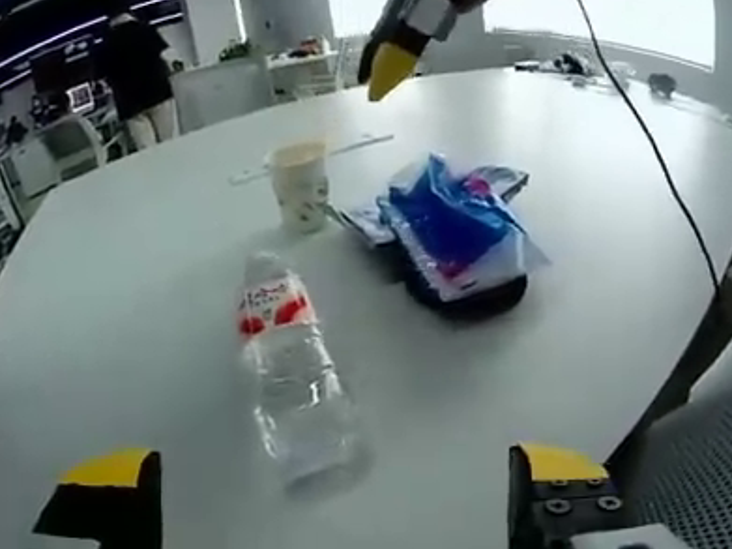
How wide is the white paper cup from the gripper's point of view?
Answer: ~5.5 cm
What's the depth to the white paper cup?
Answer: ~36.9 cm
